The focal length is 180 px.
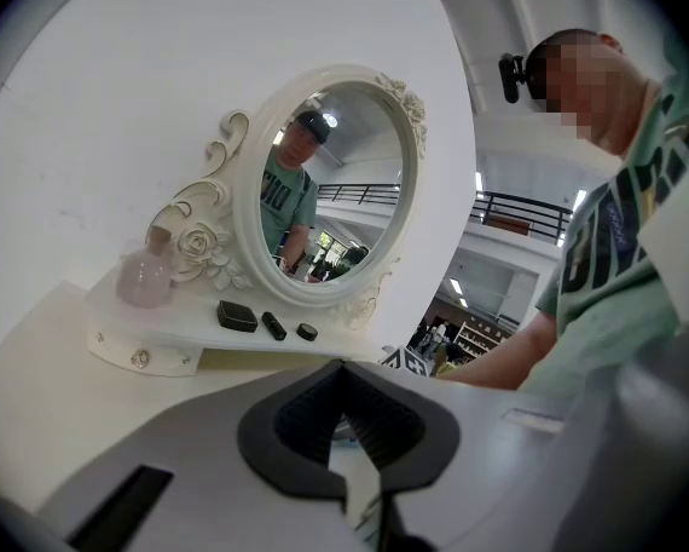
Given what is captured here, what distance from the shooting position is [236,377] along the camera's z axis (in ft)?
0.945

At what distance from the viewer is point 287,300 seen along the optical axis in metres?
0.411

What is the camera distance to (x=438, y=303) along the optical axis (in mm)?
5883

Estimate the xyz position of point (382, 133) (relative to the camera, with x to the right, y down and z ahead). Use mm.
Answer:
(122, -440, 474)

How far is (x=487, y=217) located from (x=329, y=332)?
12.450 feet

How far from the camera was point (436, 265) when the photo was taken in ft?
3.371

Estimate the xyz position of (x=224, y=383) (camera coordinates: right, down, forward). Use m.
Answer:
(-0.208, 0.190, 0.257)

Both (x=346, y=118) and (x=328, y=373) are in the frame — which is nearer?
(x=328, y=373)

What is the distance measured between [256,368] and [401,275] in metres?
0.607

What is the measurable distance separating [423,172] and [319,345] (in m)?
0.658

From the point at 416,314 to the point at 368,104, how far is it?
107.2 centimetres

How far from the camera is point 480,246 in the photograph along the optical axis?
2.688 metres

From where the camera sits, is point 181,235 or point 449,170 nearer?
point 181,235

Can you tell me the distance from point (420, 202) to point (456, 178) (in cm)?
44.5

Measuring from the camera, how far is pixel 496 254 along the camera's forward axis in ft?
8.185

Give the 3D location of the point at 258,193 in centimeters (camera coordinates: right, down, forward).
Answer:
(-15.4, -14.9, 28.9)

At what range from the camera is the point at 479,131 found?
10.406ft

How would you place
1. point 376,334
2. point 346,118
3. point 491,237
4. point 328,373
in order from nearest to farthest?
1. point 328,373
2. point 346,118
3. point 376,334
4. point 491,237

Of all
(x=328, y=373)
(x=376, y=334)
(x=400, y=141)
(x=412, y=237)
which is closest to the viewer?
(x=328, y=373)

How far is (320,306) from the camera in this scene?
0.488 metres

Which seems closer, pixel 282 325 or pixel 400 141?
pixel 282 325

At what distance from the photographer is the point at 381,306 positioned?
71.3 cm

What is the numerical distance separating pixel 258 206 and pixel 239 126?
0.146m
